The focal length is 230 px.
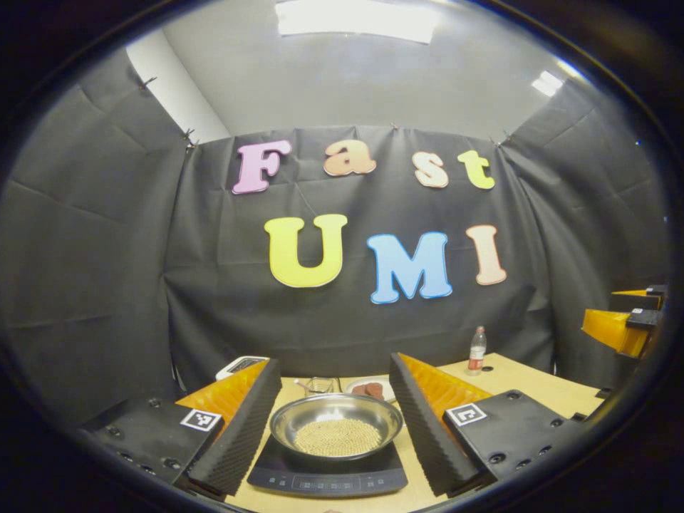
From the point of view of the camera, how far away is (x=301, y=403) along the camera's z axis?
0.463 m

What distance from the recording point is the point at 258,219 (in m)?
0.953

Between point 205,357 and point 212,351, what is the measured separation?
2.00 inches

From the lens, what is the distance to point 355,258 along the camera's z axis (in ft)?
3.033

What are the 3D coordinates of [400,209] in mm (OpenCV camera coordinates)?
(265, -240, 992)

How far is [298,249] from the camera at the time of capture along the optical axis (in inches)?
36.68

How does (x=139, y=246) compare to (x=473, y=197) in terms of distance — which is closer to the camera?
(x=139, y=246)

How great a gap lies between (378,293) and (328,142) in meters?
0.933

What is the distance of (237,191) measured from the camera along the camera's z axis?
39.16 inches

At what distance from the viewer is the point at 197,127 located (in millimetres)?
1664

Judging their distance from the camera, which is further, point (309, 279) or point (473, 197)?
point (473, 197)

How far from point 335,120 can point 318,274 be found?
8.080 feet

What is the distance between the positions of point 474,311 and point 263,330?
0.927 meters

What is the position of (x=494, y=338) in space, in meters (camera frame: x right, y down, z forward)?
(0.743, 0.435, 0.848)

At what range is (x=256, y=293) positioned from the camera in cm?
87.1

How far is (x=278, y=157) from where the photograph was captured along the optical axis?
42.19 inches

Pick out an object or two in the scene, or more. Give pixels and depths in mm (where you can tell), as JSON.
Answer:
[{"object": "dark induction cooktop", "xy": [327, 477]}, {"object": "glass", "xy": [320, 385]}, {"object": "steel pot", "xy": [336, 422], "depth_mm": 435}]

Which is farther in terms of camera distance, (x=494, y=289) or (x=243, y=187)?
(x=243, y=187)
